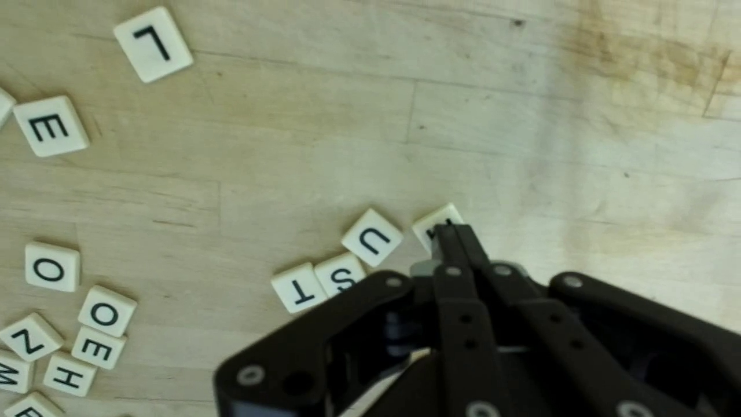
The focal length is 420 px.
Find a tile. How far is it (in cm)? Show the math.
Location: (147, 35)
Edges: (128, 58), (179, 32)
Size in the image = sqrt((179 - 128)^2 + (58 - 32)^2) = 57 px
Physical size ≈ 2.0 cm
Distance from the camera = focal length * physical size / size in the image = 420 * 2.0 / 57 = 14.7 cm
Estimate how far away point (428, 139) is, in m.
0.158
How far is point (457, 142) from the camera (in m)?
0.159
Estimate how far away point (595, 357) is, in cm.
8.4
